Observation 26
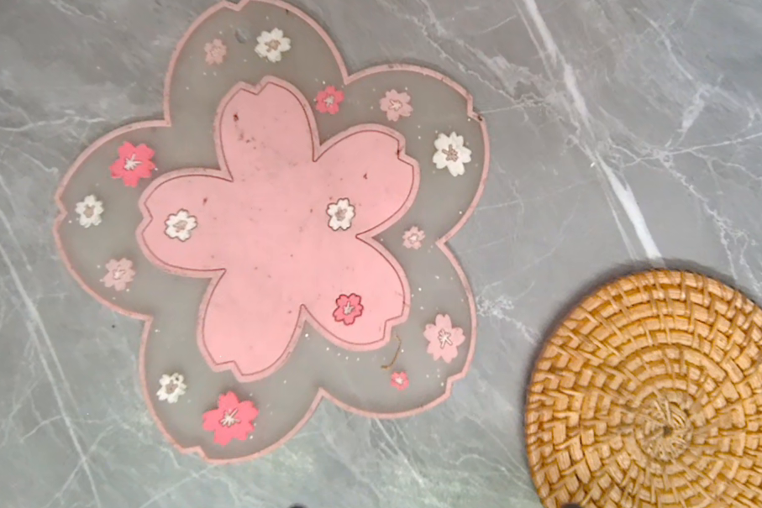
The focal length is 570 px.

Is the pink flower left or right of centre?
left
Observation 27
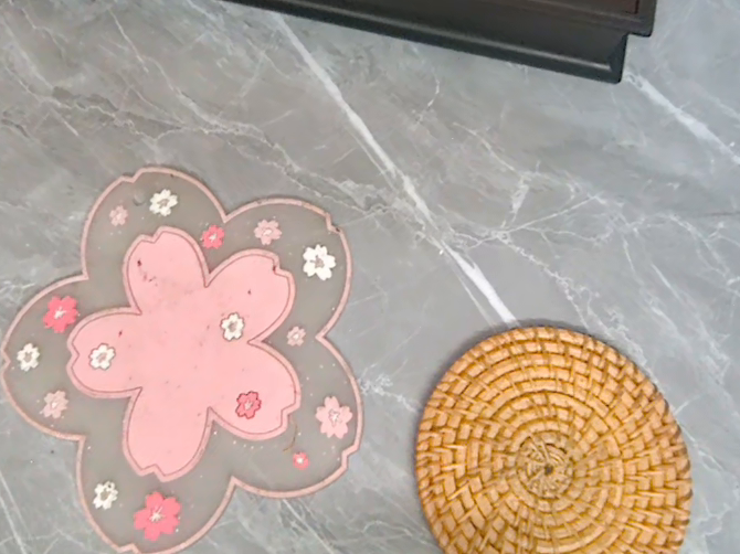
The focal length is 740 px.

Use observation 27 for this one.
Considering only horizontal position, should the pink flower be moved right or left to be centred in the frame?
right
